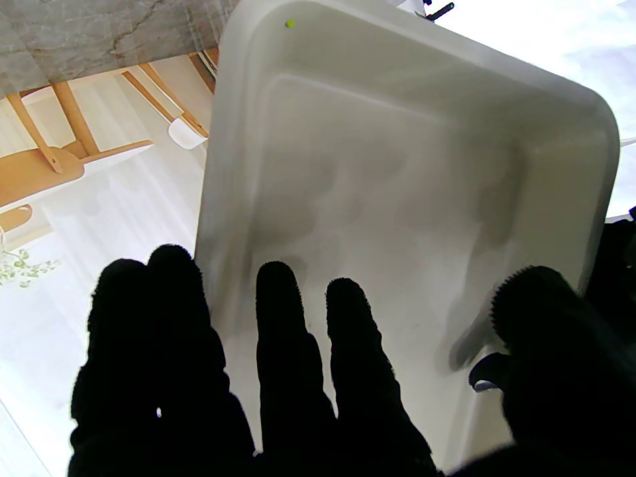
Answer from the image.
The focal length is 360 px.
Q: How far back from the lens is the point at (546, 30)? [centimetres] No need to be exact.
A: Estimated at 134 cm.
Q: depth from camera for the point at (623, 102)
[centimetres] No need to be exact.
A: Roughly 128 cm.
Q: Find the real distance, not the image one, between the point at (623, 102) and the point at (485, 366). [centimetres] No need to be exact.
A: Roughly 154 cm in a straight line.
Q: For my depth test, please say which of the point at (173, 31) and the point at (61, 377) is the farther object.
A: Looks like the point at (173, 31).
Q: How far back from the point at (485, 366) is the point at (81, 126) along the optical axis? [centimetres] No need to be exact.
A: Depth difference is 22 cm.
